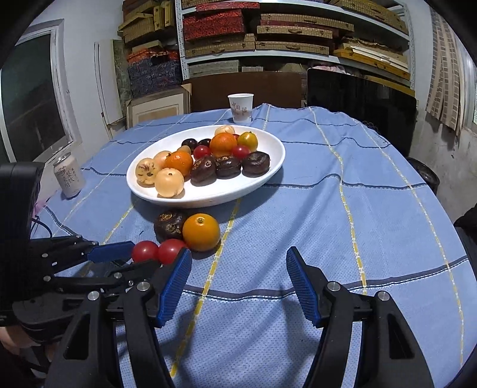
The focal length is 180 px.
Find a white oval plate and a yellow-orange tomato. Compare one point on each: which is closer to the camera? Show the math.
White oval plate: pixel (229, 193), depth ≈ 19.0 cm
Yellow-orange tomato: pixel (201, 231), depth ≈ 16.1 cm
Comparison: 16.1 < 19.0
Closer to the camera: yellow-orange tomato
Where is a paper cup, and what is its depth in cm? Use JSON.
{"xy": [241, 101], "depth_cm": 44.6}
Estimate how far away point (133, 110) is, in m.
1.259
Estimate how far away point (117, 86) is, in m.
1.111
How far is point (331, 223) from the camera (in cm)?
19.2
